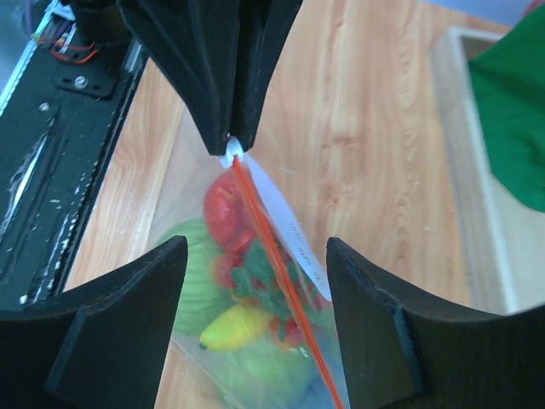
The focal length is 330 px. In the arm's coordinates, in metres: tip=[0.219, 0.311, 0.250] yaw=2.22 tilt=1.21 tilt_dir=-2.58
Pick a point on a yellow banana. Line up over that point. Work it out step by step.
Yellow banana: pixel (244, 321)
Where the gripper would land: (234, 269)
Offset right in the picture ≈ 0.010 m
Offset up in the picture ≈ -0.033 m
Picture right, in the arm's axes = (cos(yaw), sin(yaw)) = (cos(2.22), sin(2.22)) = (-0.605, 0.797)
Picture up, in the arm's axes = (-sin(yaw), cos(yaw)) = (-0.797, -0.605)
Move = offset right × picture right + offset up × picture up = 0.010 × (-0.605, 0.797) + (-0.033) × (-0.797, -0.605) = (0.020, 0.028) m
Target = tip + move = (0.219, 0.311) + (0.020, 0.028) = (0.239, 0.339) m
Distance to move = √(0.020² + 0.028²) = 0.034 m
Lined up before the move (within 0.02 m)? 0.034 ≥ 0.02, so no
